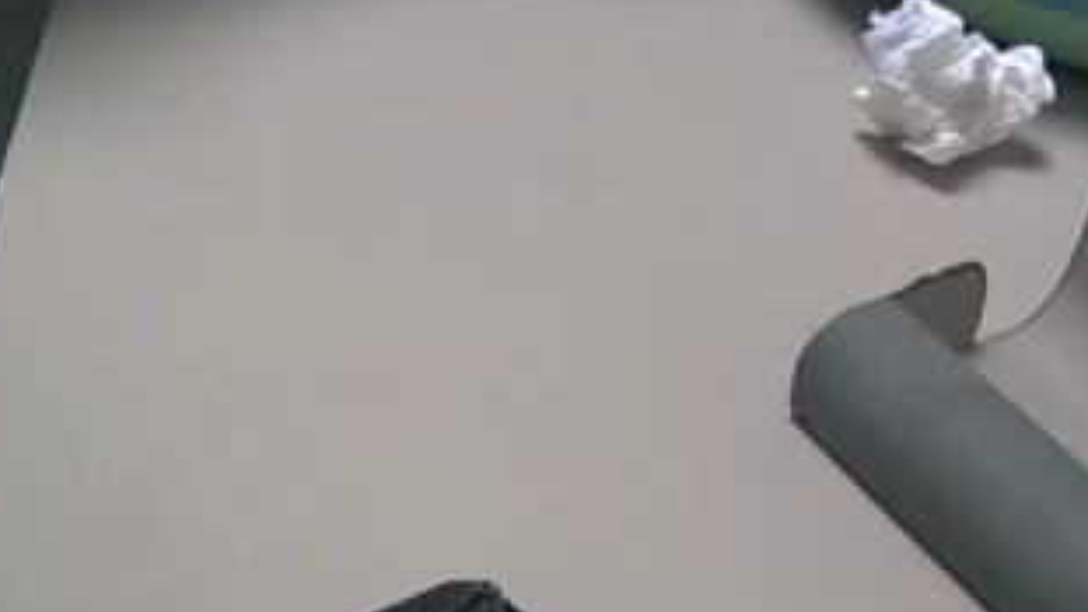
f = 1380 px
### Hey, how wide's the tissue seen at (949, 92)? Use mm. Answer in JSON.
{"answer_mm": 46}

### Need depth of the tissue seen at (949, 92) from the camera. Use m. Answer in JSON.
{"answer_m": 0.363}

